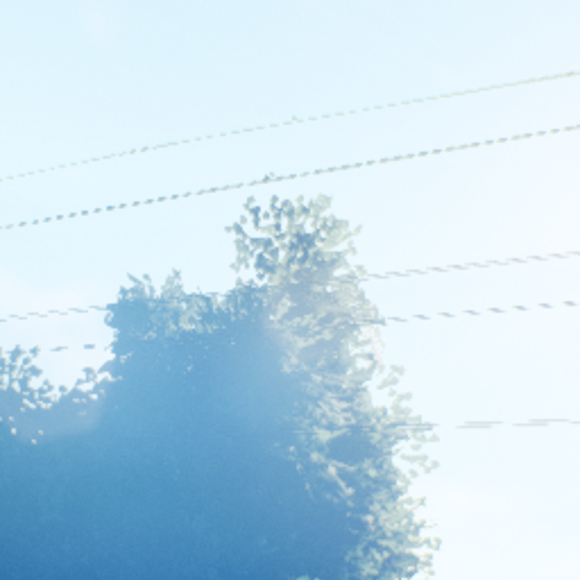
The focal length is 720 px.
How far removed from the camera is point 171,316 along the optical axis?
4223 cm

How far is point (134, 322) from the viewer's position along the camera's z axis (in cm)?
3996

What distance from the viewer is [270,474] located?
95.0ft

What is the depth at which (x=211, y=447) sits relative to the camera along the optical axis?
30664mm

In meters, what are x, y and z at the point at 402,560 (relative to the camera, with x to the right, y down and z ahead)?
(6.47, 16.83, 43.88)

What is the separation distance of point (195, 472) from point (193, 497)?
7.46ft

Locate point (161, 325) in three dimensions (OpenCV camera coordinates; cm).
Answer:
(-740, 236, 3988)

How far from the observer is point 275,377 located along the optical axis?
29111 mm

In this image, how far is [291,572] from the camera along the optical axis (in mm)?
33950

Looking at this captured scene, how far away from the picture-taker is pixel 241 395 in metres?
28.3

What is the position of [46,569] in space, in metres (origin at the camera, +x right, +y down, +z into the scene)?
(-11.76, 13.67, 32.48)

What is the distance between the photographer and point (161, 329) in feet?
121

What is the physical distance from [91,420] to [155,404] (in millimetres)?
2671

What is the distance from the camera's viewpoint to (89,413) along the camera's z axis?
29.5 meters
